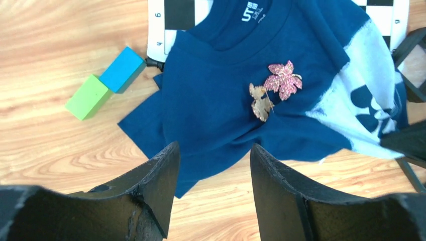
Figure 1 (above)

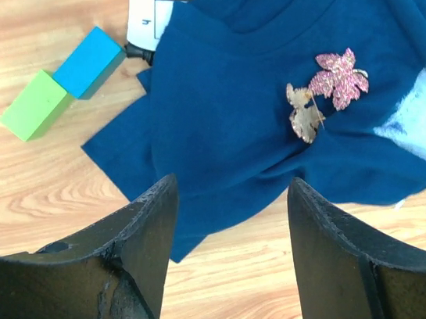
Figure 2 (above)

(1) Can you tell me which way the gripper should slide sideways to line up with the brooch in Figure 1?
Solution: right
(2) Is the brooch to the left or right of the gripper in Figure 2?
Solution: right
